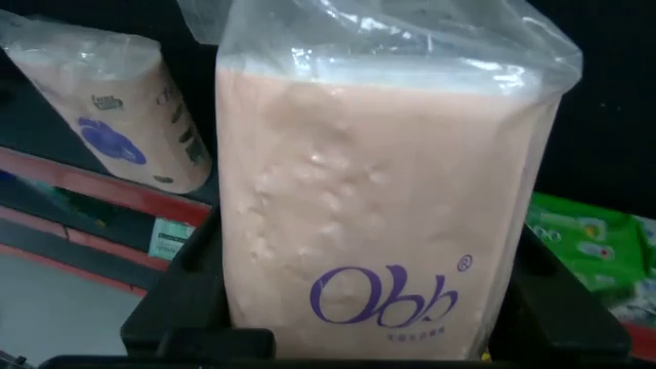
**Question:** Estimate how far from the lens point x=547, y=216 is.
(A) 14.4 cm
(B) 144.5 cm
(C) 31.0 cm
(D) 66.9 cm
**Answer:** C

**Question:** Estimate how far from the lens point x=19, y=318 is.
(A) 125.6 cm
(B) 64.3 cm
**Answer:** A

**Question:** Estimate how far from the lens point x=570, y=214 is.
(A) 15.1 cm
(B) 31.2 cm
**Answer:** B

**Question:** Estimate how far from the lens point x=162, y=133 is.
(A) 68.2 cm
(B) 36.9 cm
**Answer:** B

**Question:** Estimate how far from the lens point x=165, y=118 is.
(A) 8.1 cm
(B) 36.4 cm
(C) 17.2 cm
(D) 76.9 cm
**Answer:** B

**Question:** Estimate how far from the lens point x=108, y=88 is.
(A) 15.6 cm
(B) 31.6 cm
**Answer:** B

